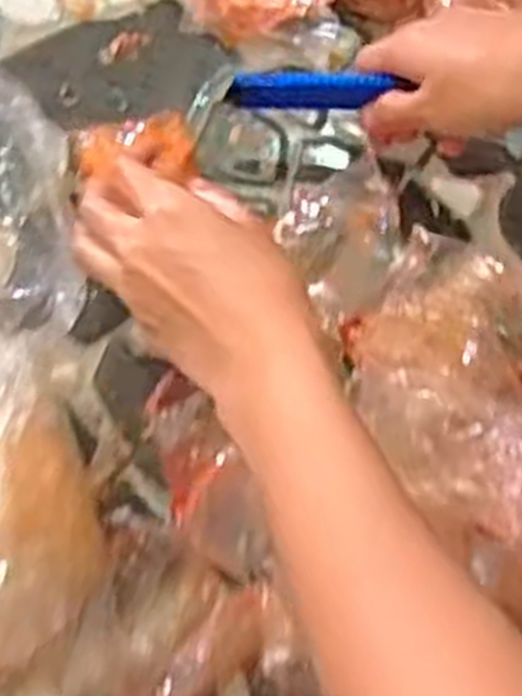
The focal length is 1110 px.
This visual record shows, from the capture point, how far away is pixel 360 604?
0.32 metres

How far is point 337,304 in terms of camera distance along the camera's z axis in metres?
0.56

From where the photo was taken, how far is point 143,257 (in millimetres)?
444

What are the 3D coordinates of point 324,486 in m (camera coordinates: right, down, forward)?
(0.020, 0.041, 0.352)

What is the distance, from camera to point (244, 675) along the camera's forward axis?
55.4cm

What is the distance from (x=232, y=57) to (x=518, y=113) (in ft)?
0.71

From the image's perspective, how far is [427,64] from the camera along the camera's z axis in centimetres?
42.7

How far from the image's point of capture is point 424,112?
1.415ft

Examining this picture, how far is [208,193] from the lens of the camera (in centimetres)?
48.5

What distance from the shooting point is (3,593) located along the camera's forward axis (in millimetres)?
460

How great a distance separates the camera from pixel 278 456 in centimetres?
37.4

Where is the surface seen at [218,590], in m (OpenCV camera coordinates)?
(-0.019, 0.108, 0.536)

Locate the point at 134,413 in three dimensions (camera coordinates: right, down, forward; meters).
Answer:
(-0.063, 0.031, 0.572)
